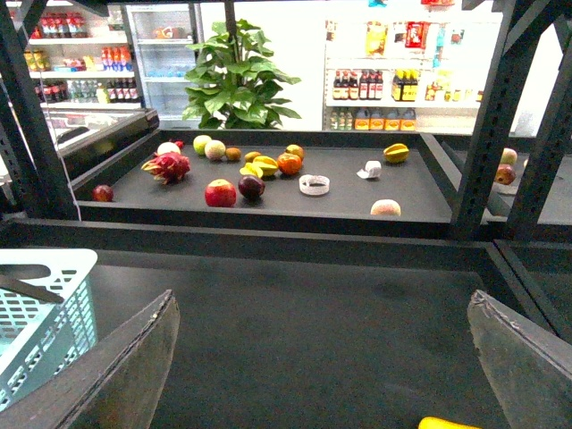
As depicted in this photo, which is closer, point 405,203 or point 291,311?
point 291,311

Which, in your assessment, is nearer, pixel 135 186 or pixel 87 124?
pixel 135 186

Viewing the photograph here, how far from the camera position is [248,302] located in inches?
28.26

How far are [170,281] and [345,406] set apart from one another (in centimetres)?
45.4

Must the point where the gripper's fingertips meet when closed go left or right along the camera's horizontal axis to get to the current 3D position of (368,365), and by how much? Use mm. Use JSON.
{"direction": "right", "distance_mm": 127}

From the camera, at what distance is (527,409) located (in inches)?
3.04

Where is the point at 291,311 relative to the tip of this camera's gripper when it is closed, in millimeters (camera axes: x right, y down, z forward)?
(1, 158, 592)

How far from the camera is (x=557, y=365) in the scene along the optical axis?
6.9cm

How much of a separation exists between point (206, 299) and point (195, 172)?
699mm

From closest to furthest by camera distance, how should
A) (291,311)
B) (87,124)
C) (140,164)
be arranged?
(291,311) → (140,164) → (87,124)

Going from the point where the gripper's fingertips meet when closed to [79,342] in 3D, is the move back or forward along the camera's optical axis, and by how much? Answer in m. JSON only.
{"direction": "forward", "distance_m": 0.400}

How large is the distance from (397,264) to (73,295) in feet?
2.06

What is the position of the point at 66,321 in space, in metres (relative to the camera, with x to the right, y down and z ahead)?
(-0.298, 0.139, 0.476)

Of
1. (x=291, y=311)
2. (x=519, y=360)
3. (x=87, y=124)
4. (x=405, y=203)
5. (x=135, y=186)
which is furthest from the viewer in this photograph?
(x=87, y=124)

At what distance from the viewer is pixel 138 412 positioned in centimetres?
7.9

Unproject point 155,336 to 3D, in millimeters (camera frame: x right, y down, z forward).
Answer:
(-31, 28, 83)

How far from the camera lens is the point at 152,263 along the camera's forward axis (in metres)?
0.84

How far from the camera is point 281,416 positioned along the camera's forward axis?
0.52 meters

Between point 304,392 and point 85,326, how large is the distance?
0.34 metres

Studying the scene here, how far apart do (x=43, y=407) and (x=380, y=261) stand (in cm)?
78.9

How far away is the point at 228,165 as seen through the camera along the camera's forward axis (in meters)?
1.36

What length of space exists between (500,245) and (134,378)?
0.83 m

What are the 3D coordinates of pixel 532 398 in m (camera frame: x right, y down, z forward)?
(0.053, 0.039, 0.076)

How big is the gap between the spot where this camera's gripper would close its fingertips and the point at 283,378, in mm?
525

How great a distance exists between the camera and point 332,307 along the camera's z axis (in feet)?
2.30

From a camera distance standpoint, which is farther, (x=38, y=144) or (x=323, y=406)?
(x=38, y=144)

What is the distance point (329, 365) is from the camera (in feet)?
1.93
